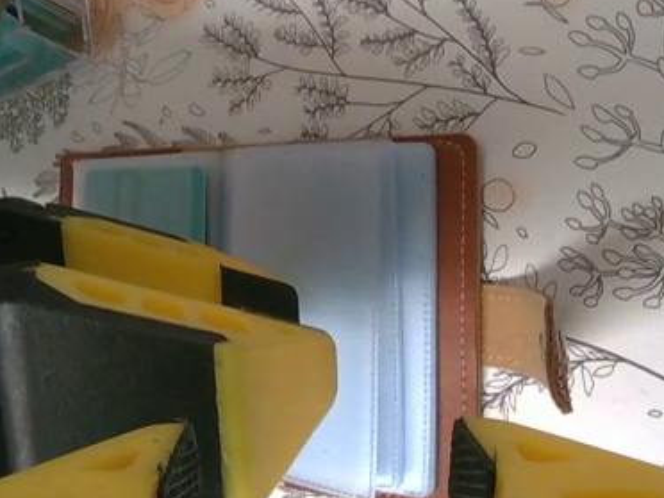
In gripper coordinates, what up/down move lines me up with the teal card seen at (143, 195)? down: 3.0 centimeters
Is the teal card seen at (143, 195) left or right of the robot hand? left
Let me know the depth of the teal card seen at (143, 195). 23.5 centimeters
